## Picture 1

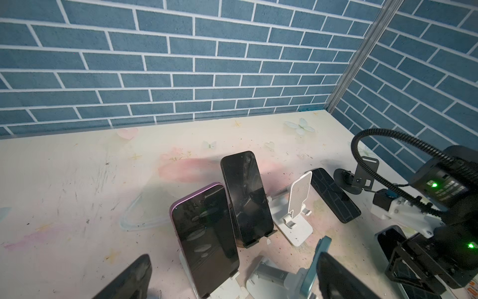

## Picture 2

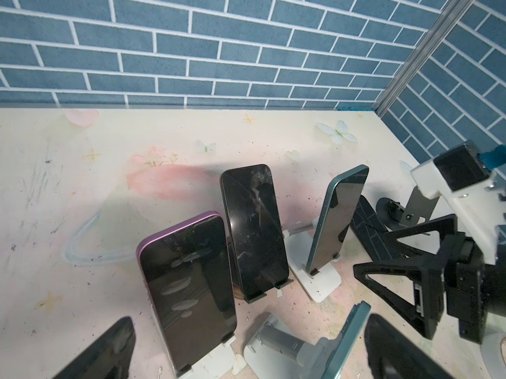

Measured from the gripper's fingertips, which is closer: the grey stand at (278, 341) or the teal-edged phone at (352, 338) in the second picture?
The teal-edged phone
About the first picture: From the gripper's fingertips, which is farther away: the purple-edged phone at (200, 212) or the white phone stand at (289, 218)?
The white phone stand
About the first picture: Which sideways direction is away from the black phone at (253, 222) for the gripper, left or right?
Left
